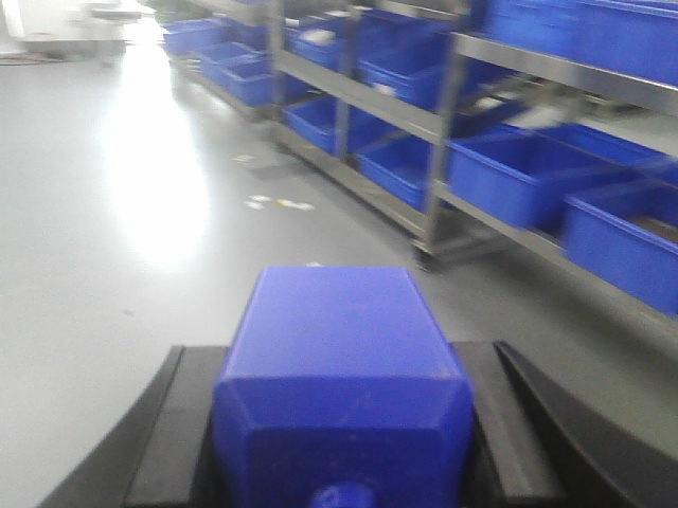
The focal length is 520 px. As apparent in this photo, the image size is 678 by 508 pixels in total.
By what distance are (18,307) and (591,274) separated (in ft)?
5.644

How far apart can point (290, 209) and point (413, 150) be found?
61.8 cm

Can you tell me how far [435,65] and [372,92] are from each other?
33.1 centimetres

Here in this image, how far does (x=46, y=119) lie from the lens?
3.162m

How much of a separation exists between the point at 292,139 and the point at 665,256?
6.448ft

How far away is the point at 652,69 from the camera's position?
4.049 ft

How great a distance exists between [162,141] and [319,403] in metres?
3.123

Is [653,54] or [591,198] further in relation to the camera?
[591,198]

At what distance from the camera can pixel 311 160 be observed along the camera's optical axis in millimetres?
2663

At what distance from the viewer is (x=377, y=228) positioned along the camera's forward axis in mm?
2323

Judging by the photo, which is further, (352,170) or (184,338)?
(352,170)

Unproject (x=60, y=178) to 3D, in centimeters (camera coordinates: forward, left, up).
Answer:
(254.4, 131.7, 27.7)

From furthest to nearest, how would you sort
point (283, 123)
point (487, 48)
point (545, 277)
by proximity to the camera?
point (283, 123)
point (545, 277)
point (487, 48)

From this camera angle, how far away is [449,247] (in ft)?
6.910

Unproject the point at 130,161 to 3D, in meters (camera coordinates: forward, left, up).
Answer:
(2.727, 1.055, 0.385)

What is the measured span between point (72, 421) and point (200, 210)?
1.177 meters

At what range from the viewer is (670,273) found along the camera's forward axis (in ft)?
3.942

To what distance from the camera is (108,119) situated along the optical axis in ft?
10.640

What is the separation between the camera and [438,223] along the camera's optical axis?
1.978 m

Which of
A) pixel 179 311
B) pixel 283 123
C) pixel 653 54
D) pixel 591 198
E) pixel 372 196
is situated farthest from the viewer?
pixel 283 123

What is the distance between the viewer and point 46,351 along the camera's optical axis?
1.538 meters

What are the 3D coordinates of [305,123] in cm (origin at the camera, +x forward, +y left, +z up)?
(260.6, 14.8, 56.1)

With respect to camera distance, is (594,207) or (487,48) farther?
(487,48)
